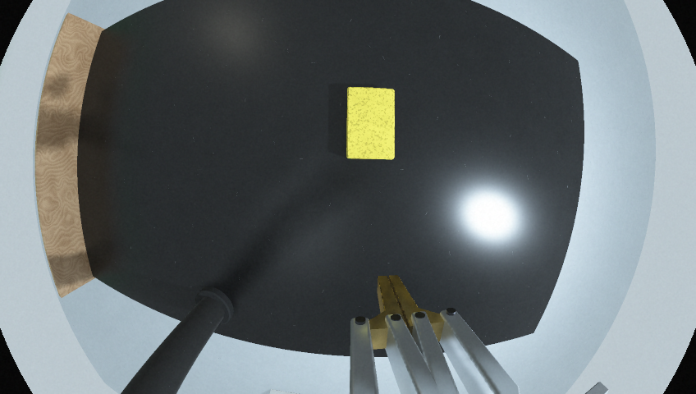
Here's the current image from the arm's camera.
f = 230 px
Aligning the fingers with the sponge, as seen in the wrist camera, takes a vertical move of 0.14 m up.
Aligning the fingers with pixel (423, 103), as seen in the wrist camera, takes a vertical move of 0.19 m up.
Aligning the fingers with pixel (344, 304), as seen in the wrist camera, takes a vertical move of 0.18 m down.
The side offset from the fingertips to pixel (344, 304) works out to 0.03 m to the left.
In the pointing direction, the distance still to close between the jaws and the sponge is 0.22 m.
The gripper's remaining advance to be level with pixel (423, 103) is 0.24 m.
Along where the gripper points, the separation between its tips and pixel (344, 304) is 0.26 m.
